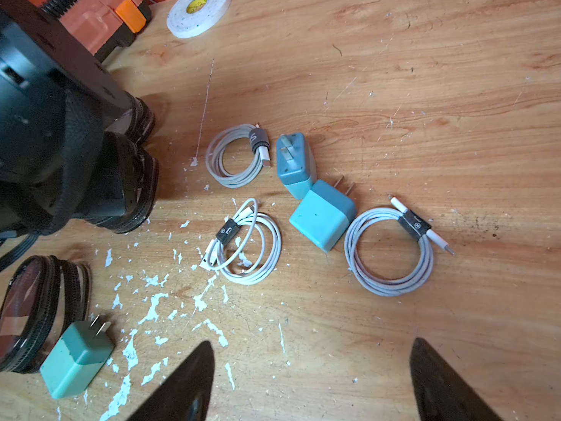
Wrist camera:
* **the light-blue cube adapter seen at [79, 355] L-R distance from jaws (inches; count right as positive):** -8
* **the light-blue cube adapter seen at [79, 355] offset above or below gripper aim (wrist camera) (inches; positive means up):** -5
* **fingertip-to-teal plug adapter seen at [322, 217] distance (inches):** 5
* **the light-blue cube adapter seen at [79, 355] camera distance (inches):** 9
